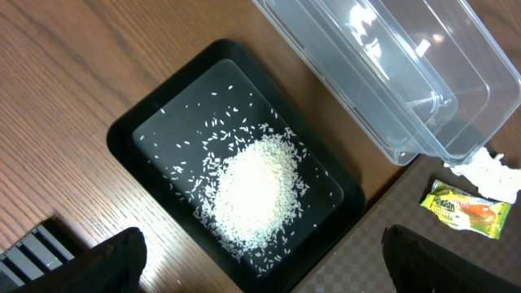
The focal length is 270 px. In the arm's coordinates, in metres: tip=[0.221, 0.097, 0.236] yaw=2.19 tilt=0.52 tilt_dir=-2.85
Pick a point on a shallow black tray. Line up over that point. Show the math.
Shallow black tray: at (165, 119)
Going straight down, the gripper lands at: (226, 179)
Offset right in the picture ≈ -0.076 m
Offset up in the picture ≈ 0.074 m
Picture right, in the arm's axes = (cos(yaw), sin(yaw)) = (cos(2.19), sin(2.19)) = (-0.580, 0.814)
Picture up, in the arm's axes = (-sin(yaw), cos(yaw)) = (-0.814, -0.580)
Move = offset right × picture right + offset up × picture up = -0.076 × (-0.580, 0.814) + 0.074 × (-0.814, -0.580) = (-0.016, -0.105) m
Target = tip + move = (0.221, 0.097) + (-0.016, -0.105) = (0.205, -0.008) m
Length of the move = √((-0.016)² + (-0.105)²) = 0.106 m
Lined up before moving (within 0.02 m)? 0.106 ≥ 0.02, so no
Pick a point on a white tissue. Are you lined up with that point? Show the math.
White tissue: at (496, 180)
Going straight down, the gripper lands at: (226, 179)
Offset right in the picture ≈ 0.390 m
Offset up in the picture ≈ -0.002 m
Picture right, in the arm's axes = (cos(yaw), sin(yaw)) = (cos(2.19), sin(2.19)) = (-0.580, 0.814)
Picture up, in the arm's axes = (-sin(yaw), cos(yaw)) = (-0.814, -0.580)
Move = offset right × picture right + offset up × picture up = 0.390 × (-0.580, 0.814) + (-0.002) × (-0.814, -0.580) = (-0.225, 0.319) m
Target = tip + move = (0.221, 0.097) + (-0.225, 0.319) = (-0.004, 0.416) m
Length of the move = √((-0.225)² + 0.319²) = 0.390 m
Lined up (within 0.02 m)? 0.390 ≥ 0.02, so no
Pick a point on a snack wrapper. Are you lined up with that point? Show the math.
Snack wrapper: at (469, 212)
Going straight down, the gripper lands at: (226, 179)
Offset right in the picture ≈ 0.348 m
Offset up in the picture ≈ -0.049 m
Picture right, in the arm's axes = (cos(yaw), sin(yaw)) = (cos(2.19), sin(2.19)) = (-0.580, 0.814)
Picture up, in the arm's axes = (-sin(yaw), cos(yaw)) = (-0.814, -0.580)
Move = offset right × picture right + offset up × picture up = 0.348 × (-0.580, 0.814) + (-0.049) × (-0.814, -0.580) = (-0.162, 0.312) m
Target = tip + move = (0.221, 0.097) + (-0.162, 0.312) = (0.059, 0.409) m
Length of the move = √((-0.162)² + 0.312²) = 0.352 m
Lined up (within 0.02 m)? 0.352 ≥ 0.02, so no
